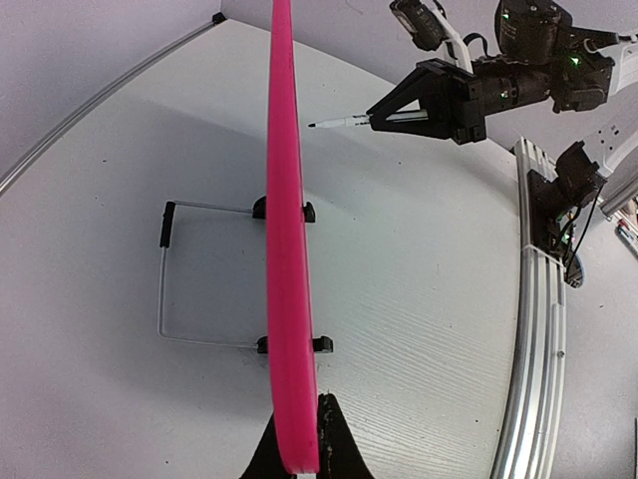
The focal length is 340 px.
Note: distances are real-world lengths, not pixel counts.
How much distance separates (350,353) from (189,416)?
172mm

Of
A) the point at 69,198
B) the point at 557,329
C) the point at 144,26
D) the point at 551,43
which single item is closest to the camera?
the point at 551,43

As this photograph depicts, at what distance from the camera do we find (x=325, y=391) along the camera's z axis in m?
0.31

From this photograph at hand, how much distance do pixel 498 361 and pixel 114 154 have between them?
573 mm

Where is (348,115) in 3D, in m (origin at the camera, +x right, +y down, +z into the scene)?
(0.063, -0.195, 0.537)

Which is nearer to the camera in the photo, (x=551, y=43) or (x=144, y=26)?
(x=551, y=43)

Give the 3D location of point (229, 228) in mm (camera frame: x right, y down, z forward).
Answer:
(-92, -6, 379)

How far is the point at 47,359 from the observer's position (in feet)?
0.83

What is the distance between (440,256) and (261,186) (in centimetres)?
25.1

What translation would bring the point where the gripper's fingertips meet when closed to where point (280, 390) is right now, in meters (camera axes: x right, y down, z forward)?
(-0.005, -0.027, -0.044)

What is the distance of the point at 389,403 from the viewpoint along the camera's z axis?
0.32 metres

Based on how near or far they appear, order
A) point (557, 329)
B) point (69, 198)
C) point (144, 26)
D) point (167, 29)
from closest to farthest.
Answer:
point (69, 198) → point (557, 329) → point (144, 26) → point (167, 29)

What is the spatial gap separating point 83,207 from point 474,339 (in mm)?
507

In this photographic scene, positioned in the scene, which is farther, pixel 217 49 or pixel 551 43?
pixel 217 49

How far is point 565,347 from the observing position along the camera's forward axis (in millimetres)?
392

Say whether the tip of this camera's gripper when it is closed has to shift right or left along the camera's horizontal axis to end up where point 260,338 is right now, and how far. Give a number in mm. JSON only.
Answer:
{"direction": "left", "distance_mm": 49}

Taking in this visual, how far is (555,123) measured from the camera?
570 millimetres

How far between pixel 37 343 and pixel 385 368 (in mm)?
368

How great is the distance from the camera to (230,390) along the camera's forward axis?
29.0 cm

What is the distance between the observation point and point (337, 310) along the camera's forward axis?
1.176 ft

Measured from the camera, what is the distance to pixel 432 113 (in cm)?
30.3

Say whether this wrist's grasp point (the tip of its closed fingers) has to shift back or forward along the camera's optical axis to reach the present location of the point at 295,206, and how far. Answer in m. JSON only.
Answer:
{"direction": "back", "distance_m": 0.033}

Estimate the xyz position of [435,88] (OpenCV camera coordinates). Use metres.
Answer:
(0.114, -0.133, 0.278)

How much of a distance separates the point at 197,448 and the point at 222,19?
816mm

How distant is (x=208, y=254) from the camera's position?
14.03 inches

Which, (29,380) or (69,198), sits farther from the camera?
(69,198)

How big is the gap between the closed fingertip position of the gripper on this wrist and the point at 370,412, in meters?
0.26
